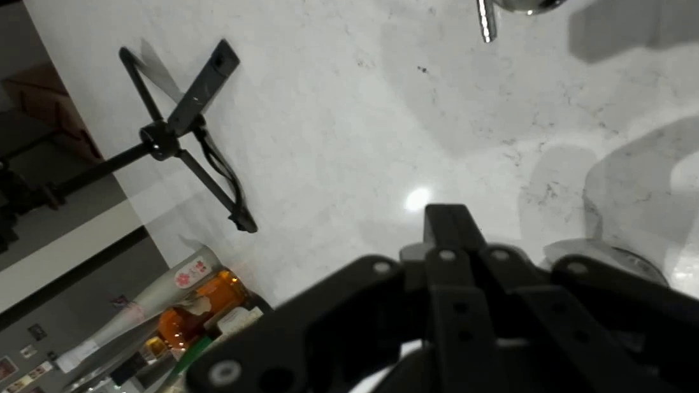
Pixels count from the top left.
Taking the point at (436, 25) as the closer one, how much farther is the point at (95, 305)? Around 74.5 in deeper.
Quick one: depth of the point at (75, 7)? It's about 28.4 in away.
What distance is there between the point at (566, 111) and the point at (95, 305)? Somewhere around 93.2 in.
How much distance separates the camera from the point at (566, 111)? Approximately 9.7 in.
